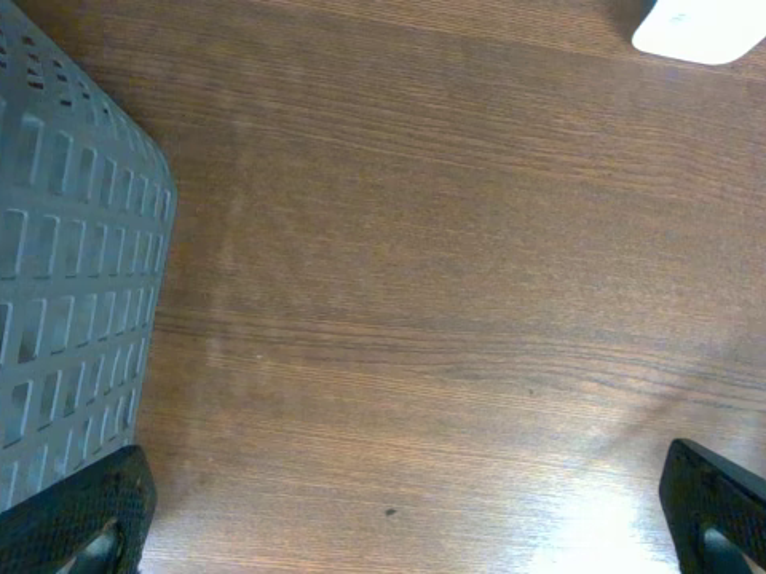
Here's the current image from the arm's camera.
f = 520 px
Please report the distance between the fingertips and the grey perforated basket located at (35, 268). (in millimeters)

206 millimeters away.

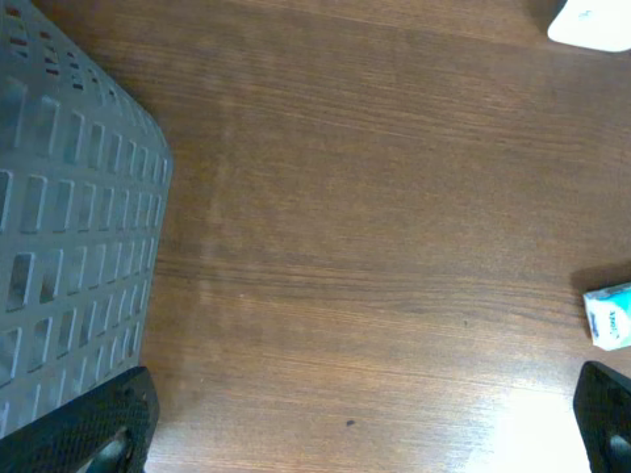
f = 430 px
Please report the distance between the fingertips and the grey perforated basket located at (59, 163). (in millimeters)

208 millimeters away.

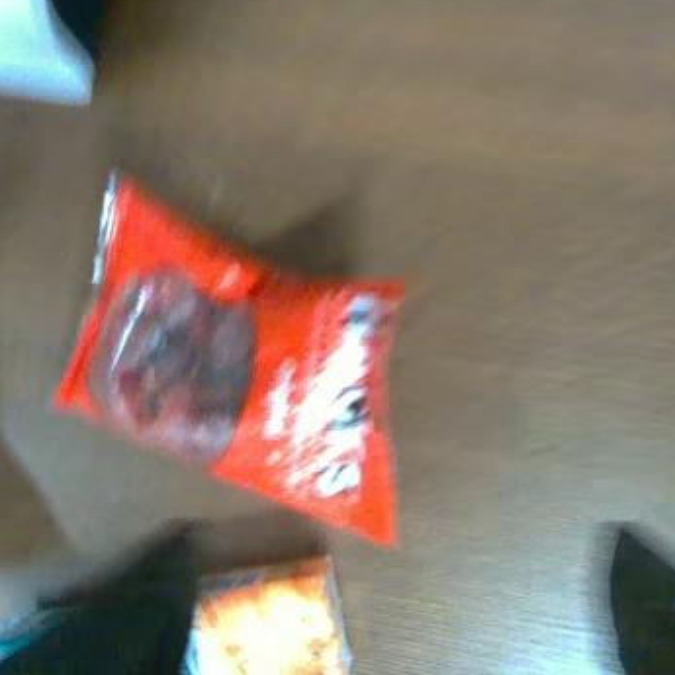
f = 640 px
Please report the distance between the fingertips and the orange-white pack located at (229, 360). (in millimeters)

182 millimeters away.

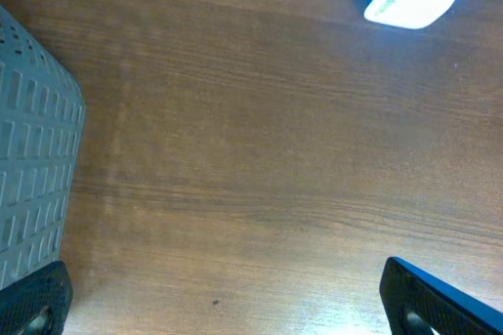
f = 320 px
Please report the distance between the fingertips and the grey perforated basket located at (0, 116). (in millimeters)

203 millimeters away.

